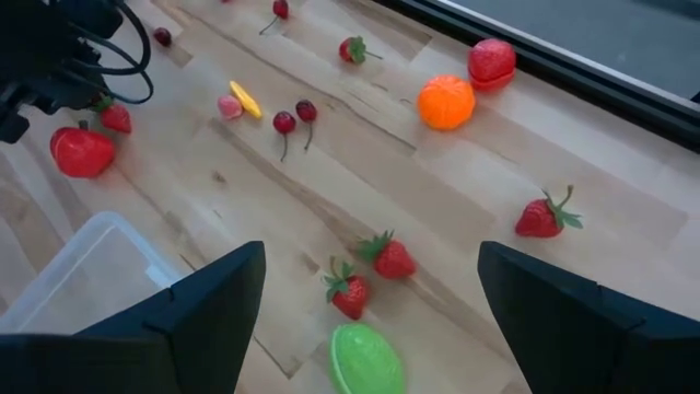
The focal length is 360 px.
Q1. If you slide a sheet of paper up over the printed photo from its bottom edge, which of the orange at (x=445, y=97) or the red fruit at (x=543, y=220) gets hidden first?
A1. the red fruit

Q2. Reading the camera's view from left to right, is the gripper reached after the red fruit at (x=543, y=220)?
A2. no

